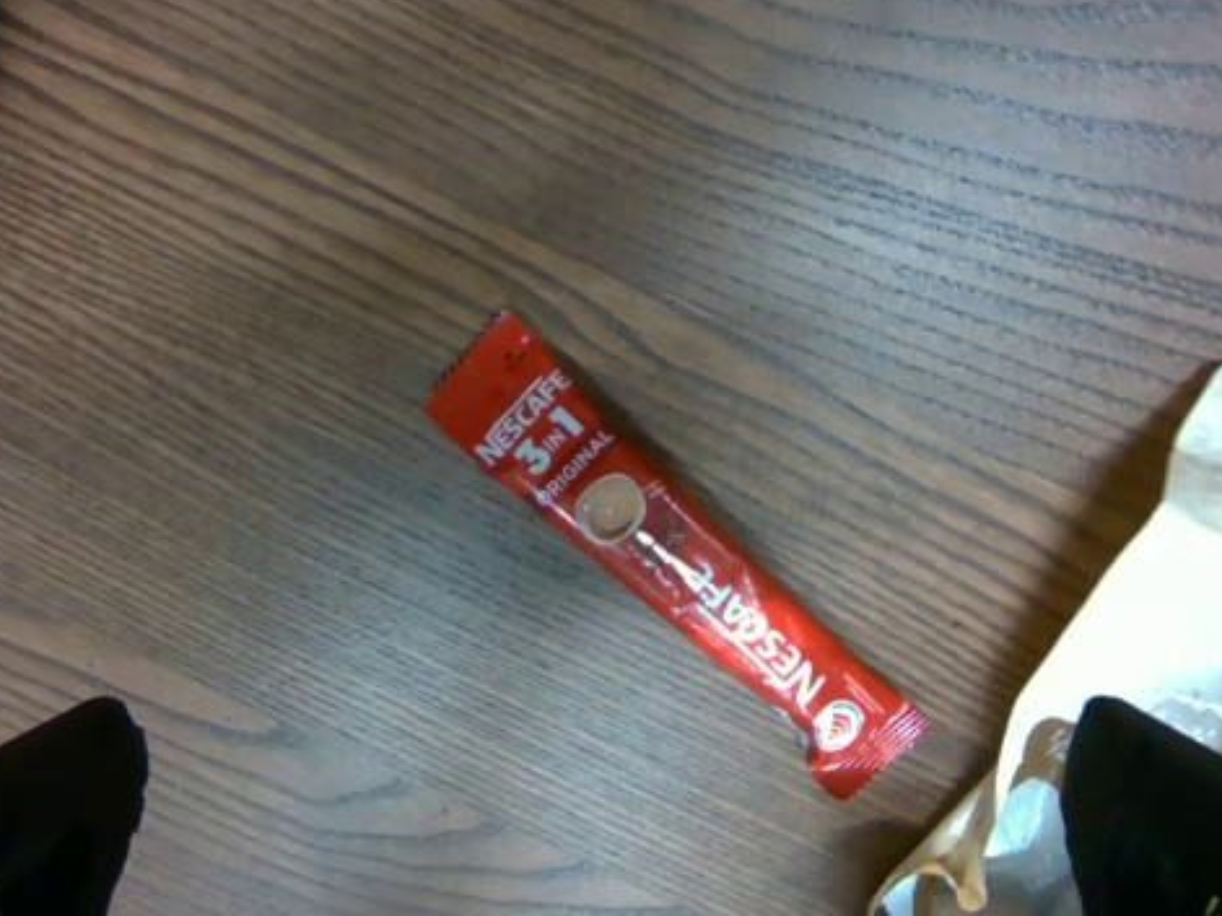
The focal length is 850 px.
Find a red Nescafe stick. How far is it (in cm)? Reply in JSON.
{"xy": [512, 408], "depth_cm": 20.9}
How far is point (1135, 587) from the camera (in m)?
0.19
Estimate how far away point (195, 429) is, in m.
0.23
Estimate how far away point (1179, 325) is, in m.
0.20
